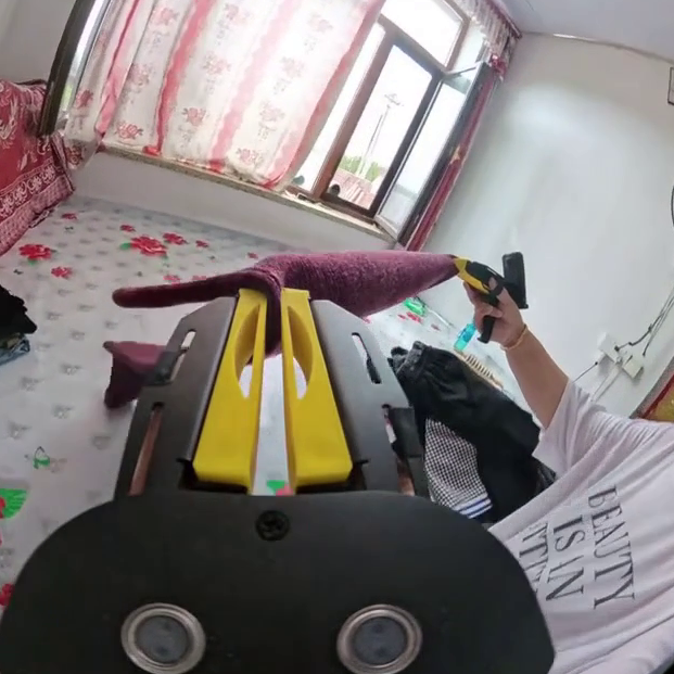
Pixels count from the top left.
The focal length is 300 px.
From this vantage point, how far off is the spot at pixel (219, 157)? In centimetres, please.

It's about 136.5 cm away.

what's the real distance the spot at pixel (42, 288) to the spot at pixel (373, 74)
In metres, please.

Roughly 2.252 m in a straight line.

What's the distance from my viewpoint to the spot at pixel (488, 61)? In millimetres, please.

1385 mm, roughly.

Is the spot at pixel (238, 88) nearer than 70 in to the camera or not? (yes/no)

Yes.

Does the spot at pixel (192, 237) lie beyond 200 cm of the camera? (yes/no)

No.

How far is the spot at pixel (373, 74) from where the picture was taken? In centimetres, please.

I'd estimate 158.9 cm.

